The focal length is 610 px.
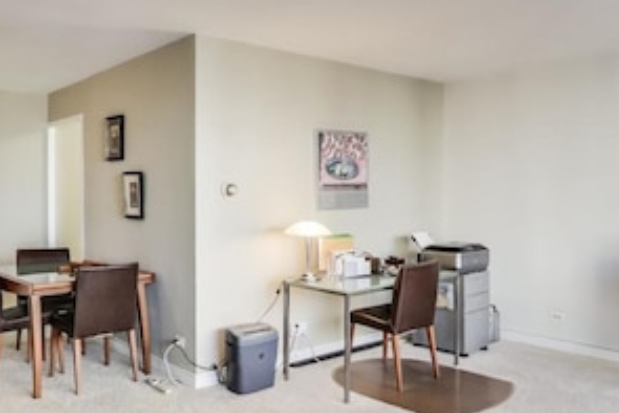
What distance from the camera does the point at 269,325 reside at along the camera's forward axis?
4.35 meters

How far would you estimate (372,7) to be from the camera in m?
3.54

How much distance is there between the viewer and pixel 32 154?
20.2 feet

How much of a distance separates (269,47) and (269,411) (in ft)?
8.25

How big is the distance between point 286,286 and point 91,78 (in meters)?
2.67

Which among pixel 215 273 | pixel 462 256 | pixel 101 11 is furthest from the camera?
pixel 462 256

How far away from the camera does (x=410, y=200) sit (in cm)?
563

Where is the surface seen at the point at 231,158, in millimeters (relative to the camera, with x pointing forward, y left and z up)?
(4261, 555, 336)

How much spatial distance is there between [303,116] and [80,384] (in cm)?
251

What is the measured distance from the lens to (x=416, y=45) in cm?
443

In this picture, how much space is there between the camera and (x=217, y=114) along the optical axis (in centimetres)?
416

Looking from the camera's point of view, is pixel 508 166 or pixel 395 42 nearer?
pixel 395 42

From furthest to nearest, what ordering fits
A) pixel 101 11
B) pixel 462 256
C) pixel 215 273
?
pixel 462 256 > pixel 215 273 > pixel 101 11

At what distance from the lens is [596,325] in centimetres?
488

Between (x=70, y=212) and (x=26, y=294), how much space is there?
2582mm

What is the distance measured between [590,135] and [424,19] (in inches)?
76.7

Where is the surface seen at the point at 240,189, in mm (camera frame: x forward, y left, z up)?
(4326, 504, 118)

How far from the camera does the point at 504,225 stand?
5470 millimetres

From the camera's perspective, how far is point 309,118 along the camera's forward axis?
4761 mm

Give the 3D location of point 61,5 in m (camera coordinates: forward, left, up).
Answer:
(3.39, 1.40, 1.13)

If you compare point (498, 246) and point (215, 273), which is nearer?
point (215, 273)

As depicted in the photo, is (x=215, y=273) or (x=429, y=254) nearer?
(x=215, y=273)

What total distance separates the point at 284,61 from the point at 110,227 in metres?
2.03
